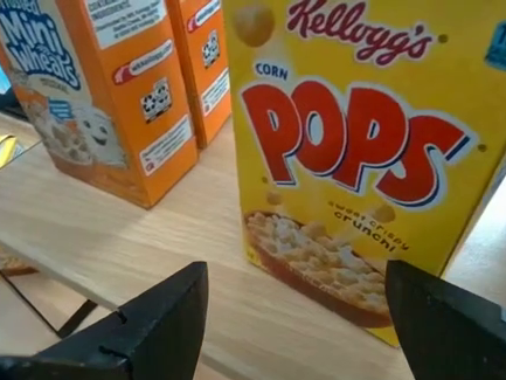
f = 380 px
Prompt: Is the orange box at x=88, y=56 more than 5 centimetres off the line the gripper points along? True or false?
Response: true

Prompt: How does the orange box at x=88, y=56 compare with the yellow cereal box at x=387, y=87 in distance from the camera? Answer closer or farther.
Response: farther

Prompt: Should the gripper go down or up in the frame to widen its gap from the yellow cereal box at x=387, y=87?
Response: down

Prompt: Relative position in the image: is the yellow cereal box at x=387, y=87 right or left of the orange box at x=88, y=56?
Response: right

